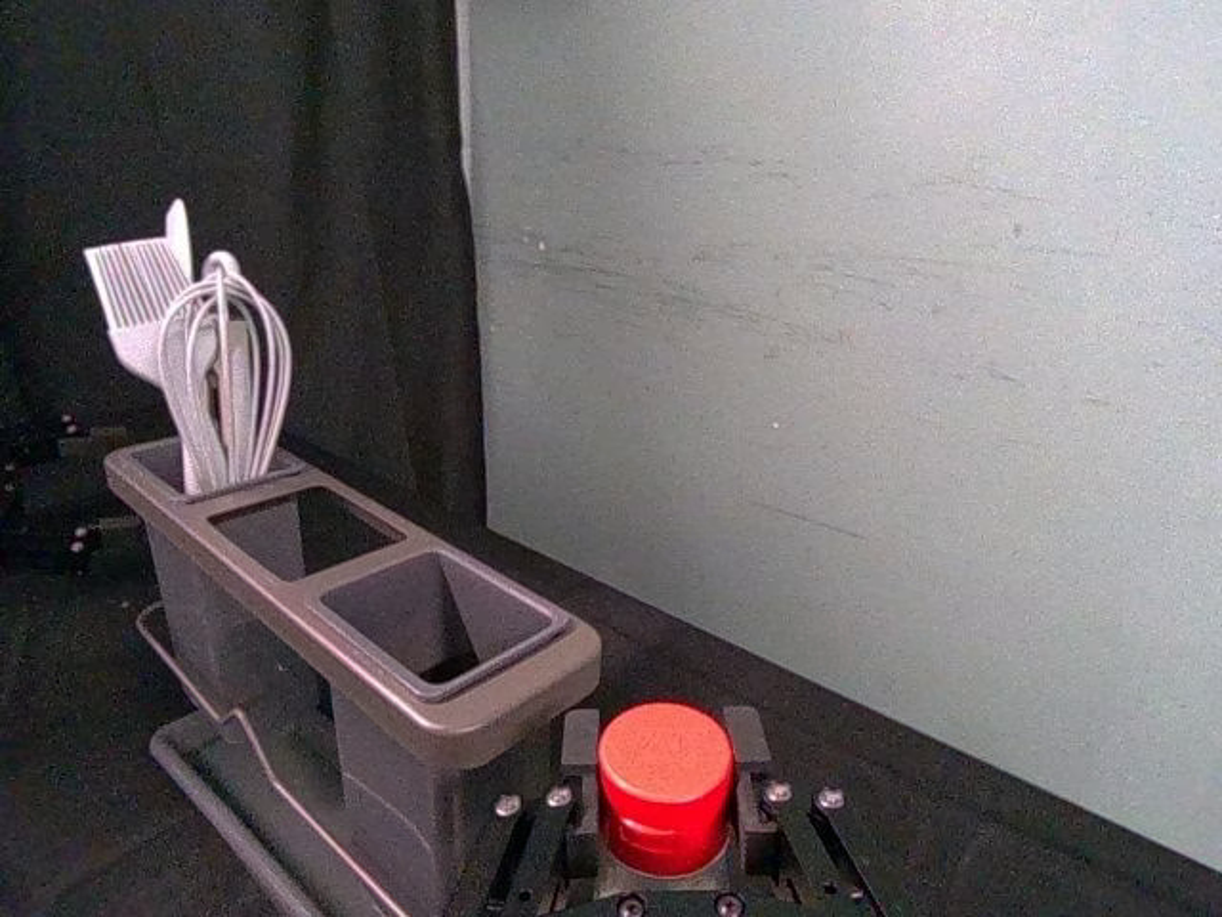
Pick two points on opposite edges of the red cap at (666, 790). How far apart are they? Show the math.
Physical span ≈ 2.7 cm
Edge pixels: (666, 702), (666, 875)
Span in the image = 875 - 702 = 173 px
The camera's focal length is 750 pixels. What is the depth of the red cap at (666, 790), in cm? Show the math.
Distance from the camera = focal length * physical span / span in the image = 750 * 2.7 / 173 = 11.7 cm
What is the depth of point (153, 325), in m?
0.288
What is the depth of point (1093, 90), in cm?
54.0
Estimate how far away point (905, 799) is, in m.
0.377
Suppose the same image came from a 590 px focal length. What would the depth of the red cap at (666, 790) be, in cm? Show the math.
Distance from the camera = focal length * physical span / span in the image = 590 * 2.7 / 173 = 9.2 cm
